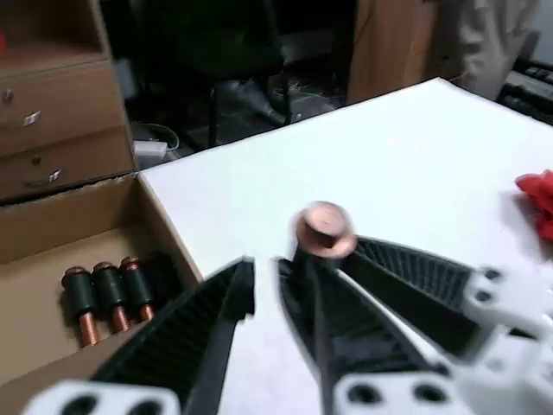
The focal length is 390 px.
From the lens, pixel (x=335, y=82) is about 252 cm away.
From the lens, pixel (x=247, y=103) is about 230 cm away.
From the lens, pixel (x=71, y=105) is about 112 cm away.
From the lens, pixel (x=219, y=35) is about 181 cm away.
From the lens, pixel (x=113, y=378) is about 8 cm away.
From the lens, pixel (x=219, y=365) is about 10 cm away.
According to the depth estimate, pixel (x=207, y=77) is 158 cm from the camera.
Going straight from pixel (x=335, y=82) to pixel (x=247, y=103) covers 62 cm.
